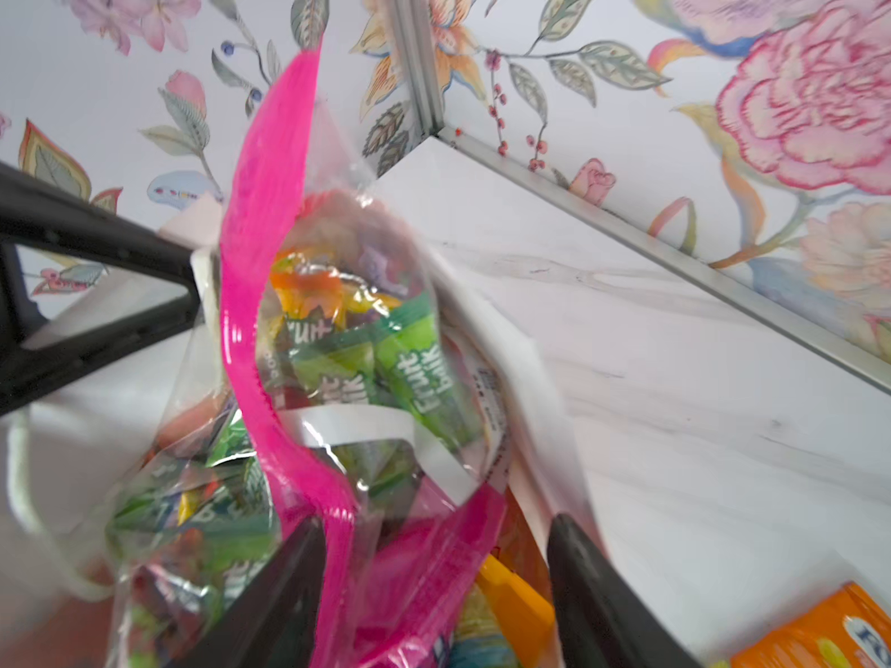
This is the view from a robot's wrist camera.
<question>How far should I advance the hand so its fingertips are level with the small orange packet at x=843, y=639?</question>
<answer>Approximately 6.8 cm.</answer>
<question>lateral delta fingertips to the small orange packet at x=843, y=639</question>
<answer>Roughly 25.1 cm right.</answer>
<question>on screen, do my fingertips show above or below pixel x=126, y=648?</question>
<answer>In the photo, the fingertips are above pixel x=126, y=648.</answer>
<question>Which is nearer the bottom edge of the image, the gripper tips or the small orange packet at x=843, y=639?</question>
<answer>The small orange packet at x=843, y=639 is nearer the bottom of the image than the gripper tips.</answer>
